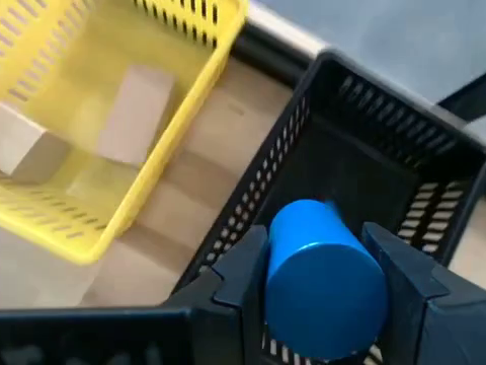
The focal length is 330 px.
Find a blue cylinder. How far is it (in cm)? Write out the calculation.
Pixel: (326, 273)
Opposite edges: (268, 277), (385, 284)
Size in the image = sqrt((385 - 268)^2 + (284 - 277)^2) = 117 px
True size: about 2.8 cm
Depth = focal length * true size / size in the image = 330 * 2.8 / 117 = 7.9 cm
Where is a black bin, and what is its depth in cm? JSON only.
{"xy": [388, 183], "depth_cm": 22.3}
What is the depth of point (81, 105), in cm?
20.7
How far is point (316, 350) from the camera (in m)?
0.08
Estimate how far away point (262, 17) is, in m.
0.21
